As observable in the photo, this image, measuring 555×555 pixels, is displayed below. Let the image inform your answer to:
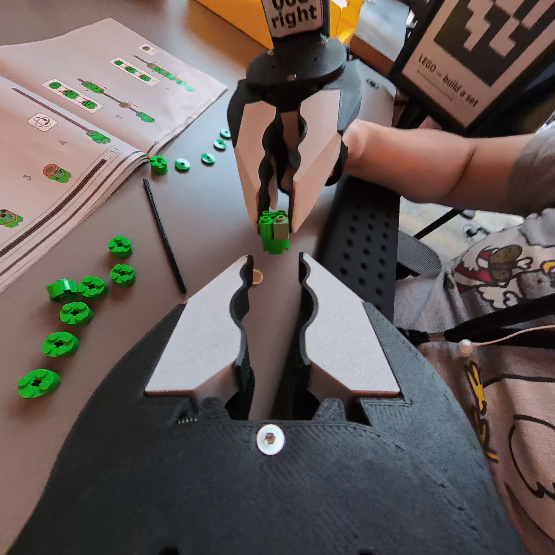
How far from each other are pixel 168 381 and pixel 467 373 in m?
0.27

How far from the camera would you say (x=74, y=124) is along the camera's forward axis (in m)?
0.21

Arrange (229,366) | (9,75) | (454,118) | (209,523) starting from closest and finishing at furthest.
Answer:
(209,523) < (229,366) < (9,75) < (454,118)

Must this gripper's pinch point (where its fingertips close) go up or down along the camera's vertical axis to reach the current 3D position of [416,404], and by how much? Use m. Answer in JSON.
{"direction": "down", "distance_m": 0.047}

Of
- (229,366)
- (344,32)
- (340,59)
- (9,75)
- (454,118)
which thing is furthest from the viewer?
(454,118)

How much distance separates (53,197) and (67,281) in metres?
0.09

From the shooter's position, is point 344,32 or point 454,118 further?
point 454,118

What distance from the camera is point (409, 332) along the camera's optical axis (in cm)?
26.6

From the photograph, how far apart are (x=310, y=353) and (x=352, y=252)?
0.685 feet

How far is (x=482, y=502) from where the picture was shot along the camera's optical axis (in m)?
0.04

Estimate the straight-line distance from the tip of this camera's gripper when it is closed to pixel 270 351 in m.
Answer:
0.10

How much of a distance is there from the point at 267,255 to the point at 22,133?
0.769ft

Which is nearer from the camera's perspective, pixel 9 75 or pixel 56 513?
pixel 56 513

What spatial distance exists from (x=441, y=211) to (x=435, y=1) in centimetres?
169.1

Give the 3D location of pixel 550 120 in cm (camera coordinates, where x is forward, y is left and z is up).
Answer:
(168.2, -197.3, 113.1)

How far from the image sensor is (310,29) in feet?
0.56

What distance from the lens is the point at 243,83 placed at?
179 mm

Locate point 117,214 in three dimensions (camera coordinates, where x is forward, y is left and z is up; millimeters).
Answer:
(211, 145, 57)

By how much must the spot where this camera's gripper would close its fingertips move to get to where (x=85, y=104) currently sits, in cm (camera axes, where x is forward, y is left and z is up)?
(8.9, 19.9, 16.5)

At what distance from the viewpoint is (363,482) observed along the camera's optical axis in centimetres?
4.4

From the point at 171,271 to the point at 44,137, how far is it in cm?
15.9

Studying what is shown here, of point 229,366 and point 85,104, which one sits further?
point 85,104

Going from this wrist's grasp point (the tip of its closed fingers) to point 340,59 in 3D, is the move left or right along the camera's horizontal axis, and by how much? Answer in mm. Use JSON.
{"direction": "right", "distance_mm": 43}

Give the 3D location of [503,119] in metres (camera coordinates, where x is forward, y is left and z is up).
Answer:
(0.806, -0.783, 0.547)

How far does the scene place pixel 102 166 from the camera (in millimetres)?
212

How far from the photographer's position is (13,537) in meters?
0.12

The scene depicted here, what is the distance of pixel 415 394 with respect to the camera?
0.06 meters
